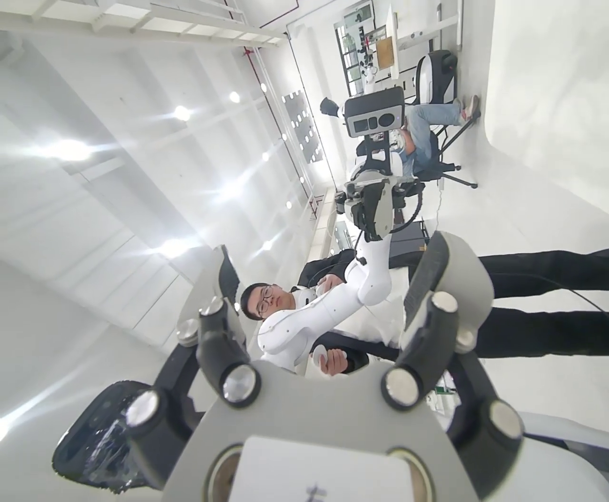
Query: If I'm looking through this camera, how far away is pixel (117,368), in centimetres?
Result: 294.5
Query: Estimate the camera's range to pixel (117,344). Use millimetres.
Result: 2978
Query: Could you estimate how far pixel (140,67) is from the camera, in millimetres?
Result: 3390
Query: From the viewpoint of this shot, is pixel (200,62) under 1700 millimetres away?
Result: No.
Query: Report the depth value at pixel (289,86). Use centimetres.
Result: 568.1
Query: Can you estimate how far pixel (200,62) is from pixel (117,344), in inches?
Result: 199.7
